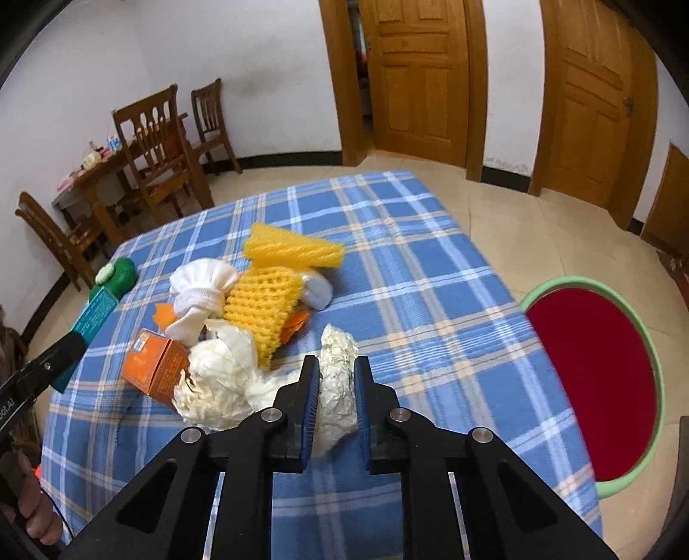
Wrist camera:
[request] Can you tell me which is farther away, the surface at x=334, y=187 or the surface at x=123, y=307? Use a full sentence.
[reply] Comparing the surface at x=123, y=307 and the surface at x=334, y=187, the more distant object is the surface at x=334, y=187.
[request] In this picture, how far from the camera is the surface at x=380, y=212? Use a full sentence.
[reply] The picture puts the surface at x=380, y=212 at a depth of 31.2 cm.
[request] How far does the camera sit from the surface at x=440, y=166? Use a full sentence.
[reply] The depth at the surface at x=440, y=166 is 168.1 cm.
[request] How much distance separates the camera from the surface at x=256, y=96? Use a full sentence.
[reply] The surface at x=256, y=96 sits 156.2 cm from the camera.
